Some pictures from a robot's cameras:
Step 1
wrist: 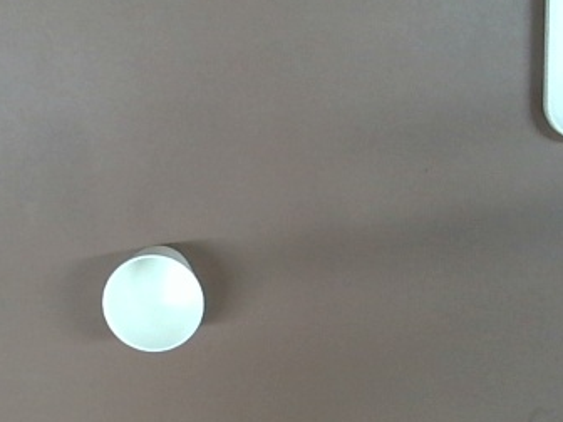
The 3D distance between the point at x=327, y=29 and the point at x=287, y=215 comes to 157 millimeters.
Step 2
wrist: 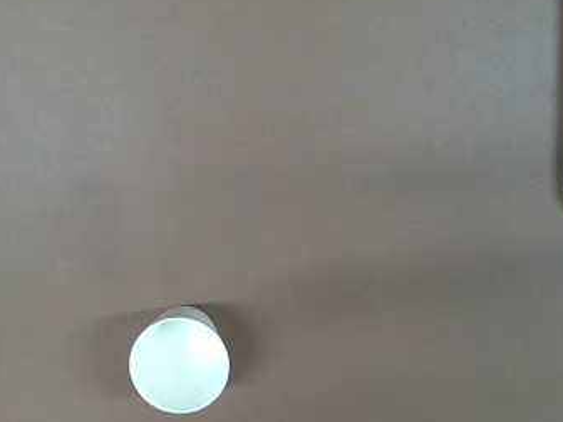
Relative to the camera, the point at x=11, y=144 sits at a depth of 540 millimeters.
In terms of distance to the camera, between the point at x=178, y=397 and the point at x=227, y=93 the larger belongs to the point at x=227, y=93.
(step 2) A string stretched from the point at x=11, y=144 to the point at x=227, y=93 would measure 192 millimeters.
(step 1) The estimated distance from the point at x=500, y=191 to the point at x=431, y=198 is 59 millimeters.
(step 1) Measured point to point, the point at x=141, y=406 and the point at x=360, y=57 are 363 millimeters apart.
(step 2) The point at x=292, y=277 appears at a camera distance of 576 millimeters.
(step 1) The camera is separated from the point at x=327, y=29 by 552 millimeters.
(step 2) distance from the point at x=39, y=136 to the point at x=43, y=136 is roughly 3 millimeters
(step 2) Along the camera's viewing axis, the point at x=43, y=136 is 542 millimeters out.
